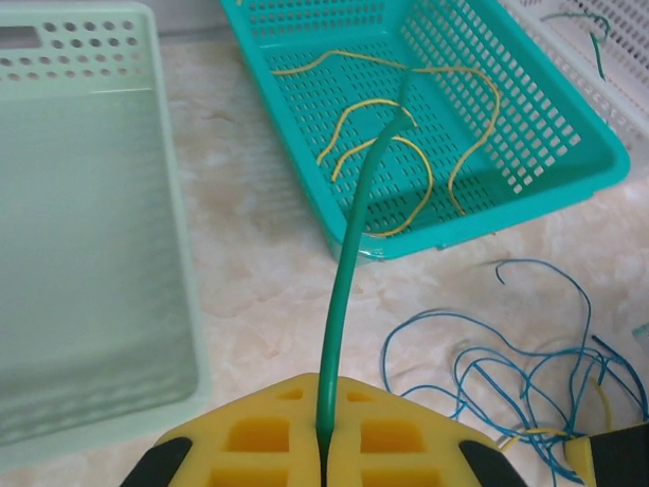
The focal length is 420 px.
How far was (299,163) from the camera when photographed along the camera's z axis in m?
0.27

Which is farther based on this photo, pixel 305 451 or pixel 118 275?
pixel 118 275

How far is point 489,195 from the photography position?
418 millimetres

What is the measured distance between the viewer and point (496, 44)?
40.1 centimetres

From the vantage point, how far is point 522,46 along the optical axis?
0.38m

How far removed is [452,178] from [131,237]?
30.1 cm

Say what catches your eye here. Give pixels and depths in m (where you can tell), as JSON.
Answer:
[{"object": "dark green cable", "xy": [345, 272]}, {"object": "teal basket", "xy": [583, 124], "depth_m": 0.345}]

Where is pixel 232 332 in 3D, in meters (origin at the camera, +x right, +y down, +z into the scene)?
(-0.070, 0.068, 0.314)

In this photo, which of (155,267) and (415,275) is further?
(415,275)

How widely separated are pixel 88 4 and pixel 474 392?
1.441 feet

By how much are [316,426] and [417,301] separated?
29.6 cm

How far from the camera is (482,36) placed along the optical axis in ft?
1.35

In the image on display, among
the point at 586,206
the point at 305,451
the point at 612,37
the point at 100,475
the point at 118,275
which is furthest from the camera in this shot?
the point at 612,37

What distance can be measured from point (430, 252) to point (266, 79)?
0.666ft

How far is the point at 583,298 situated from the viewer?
1.258ft

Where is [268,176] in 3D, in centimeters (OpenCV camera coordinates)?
(-5.2, -6.2, 38.7)

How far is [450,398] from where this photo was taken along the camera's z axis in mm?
318

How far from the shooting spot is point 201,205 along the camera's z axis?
0.36 metres
